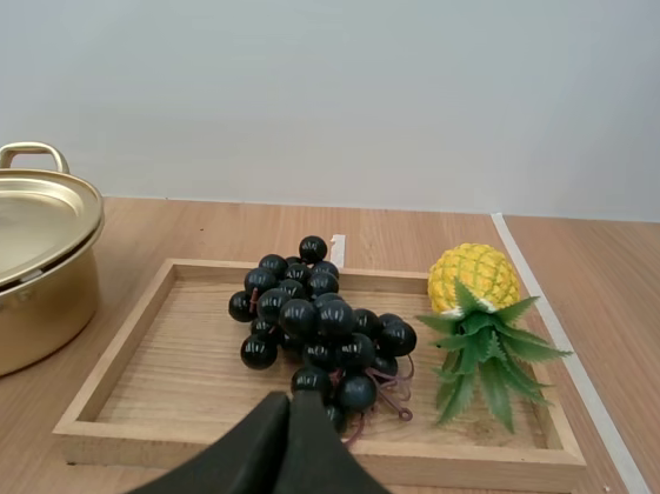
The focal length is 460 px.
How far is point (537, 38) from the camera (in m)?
0.38
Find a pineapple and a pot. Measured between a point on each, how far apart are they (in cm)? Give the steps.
Pineapple: at (474, 287), depth ≈ 27.3 cm
Pot: at (38, 220), depth ≈ 29.1 cm
Offset across the image ≈ 27.8 cm
Depth offset = 29.1 - 27.3 = 1.8 cm
Total distance = √(offset across the image² + depth offset²) = √(27.8² + 1.8²) = 27.9 cm
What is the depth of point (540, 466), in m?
0.22
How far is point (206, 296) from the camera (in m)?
0.34
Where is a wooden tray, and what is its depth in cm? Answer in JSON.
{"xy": [171, 385], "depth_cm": 26.7}
